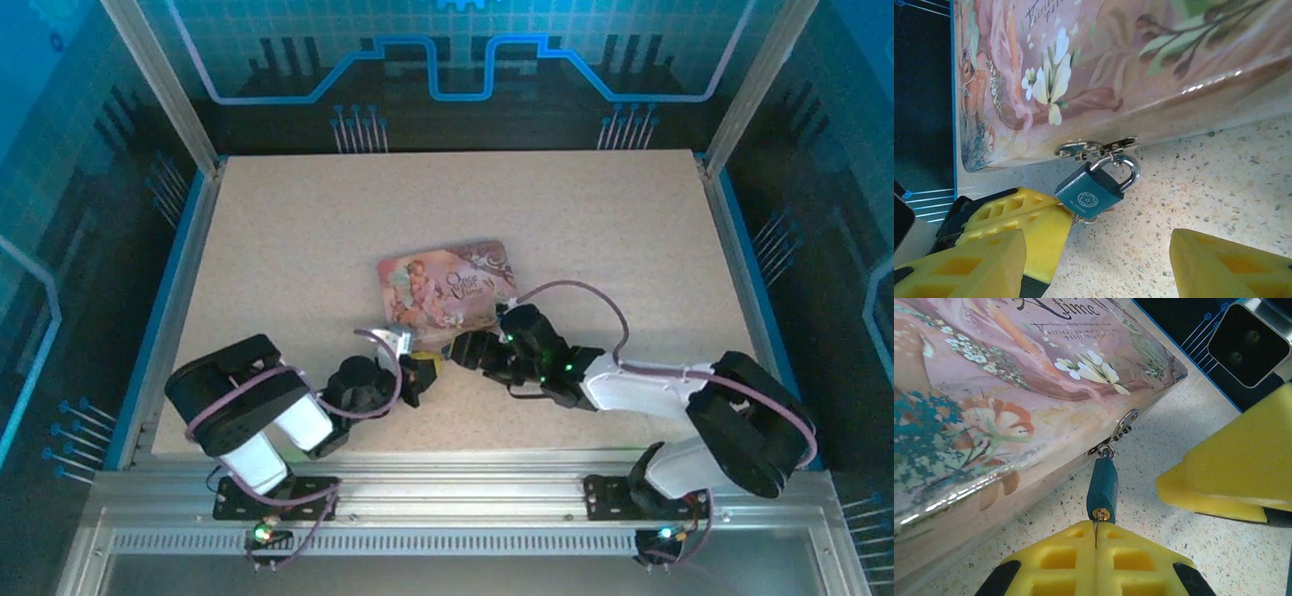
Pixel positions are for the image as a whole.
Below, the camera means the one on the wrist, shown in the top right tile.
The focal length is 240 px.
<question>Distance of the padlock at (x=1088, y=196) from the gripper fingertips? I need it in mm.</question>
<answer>27 mm.</answer>
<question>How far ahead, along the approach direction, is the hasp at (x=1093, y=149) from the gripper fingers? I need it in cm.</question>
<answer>Roughly 2.1 cm ahead of the tips.</answer>
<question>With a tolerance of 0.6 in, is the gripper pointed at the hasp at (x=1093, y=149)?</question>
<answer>No</answer>
